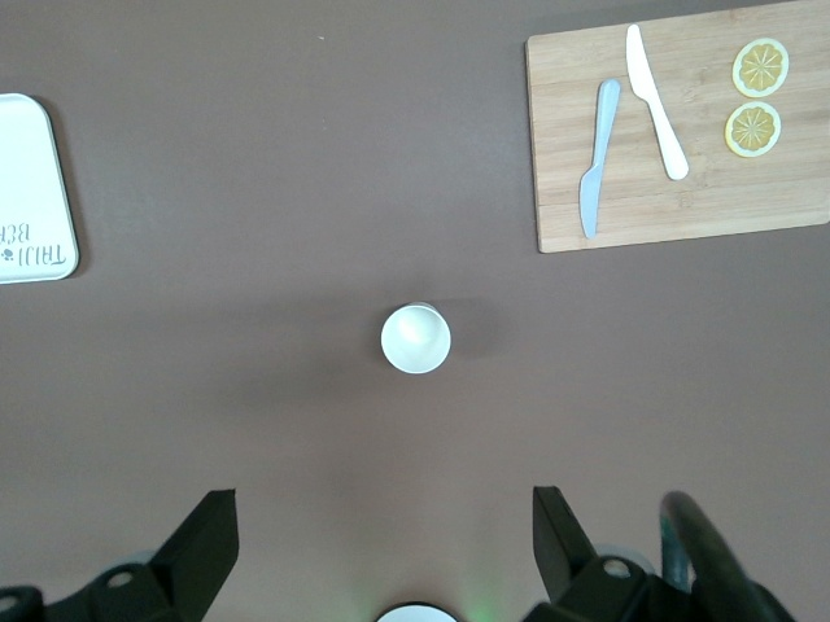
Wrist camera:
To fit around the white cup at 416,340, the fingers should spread 7.9 cm.
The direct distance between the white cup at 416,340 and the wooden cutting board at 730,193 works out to 39.9 cm.
